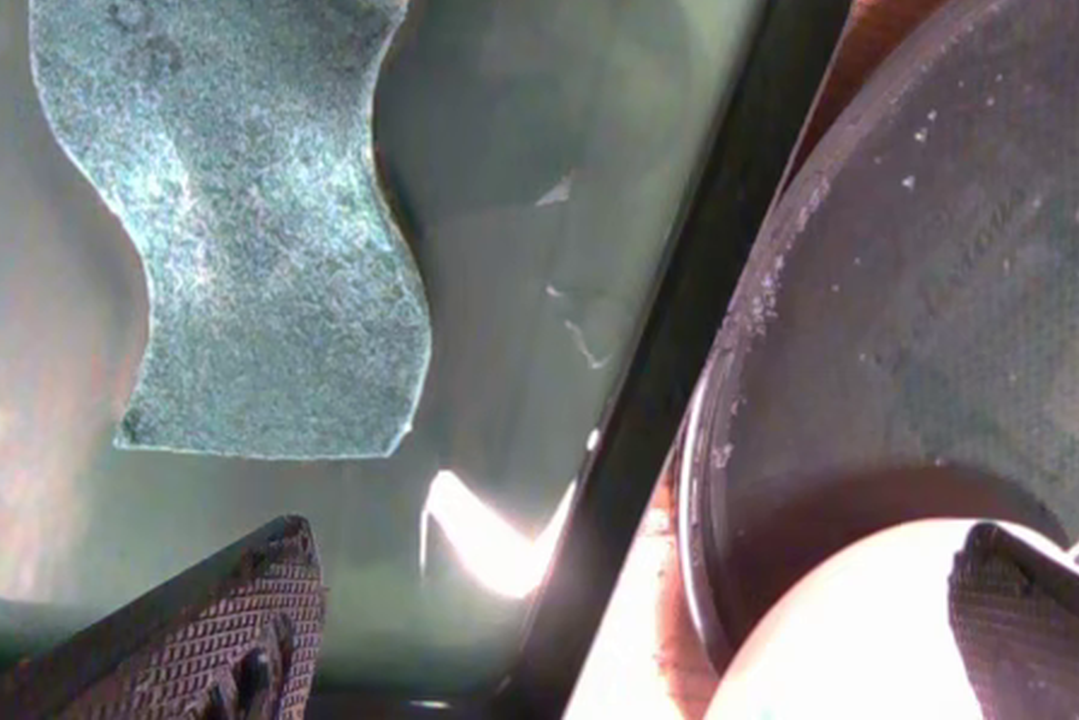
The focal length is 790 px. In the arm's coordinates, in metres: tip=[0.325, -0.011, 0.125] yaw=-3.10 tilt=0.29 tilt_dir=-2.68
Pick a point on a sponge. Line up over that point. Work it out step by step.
Sponge: at (246, 215)
Going straight down, the gripper lands at: (511, 257)
Gap right in the image ~ -0.059 m
Gap up in the image ~ 0.021 m
Image right, in the arm's axes = (cos(yaw), sin(yaw)) = (cos(-3.10), sin(-3.10)) = (-0.999, -0.042)
Image up, in the arm's axes = (-sin(yaw), cos(yaw)) = (0.042, -0.999)
Move = gap right * image right + gap up * image up = -0.059 * (-0.999, -0.042) + 0.021 * (0.042, -0.999) = (0.060, -0.019) m
Goal = tip + move = (0.325, -0.011) + (0.060, -0.019) = (0.385, -0.030) m
Distance to move = sqrt(0.060**2 + (-0.019)**2) = 0.063 m
Already lined up (within 0.02 m)? 0.063 >= 0.02, so no
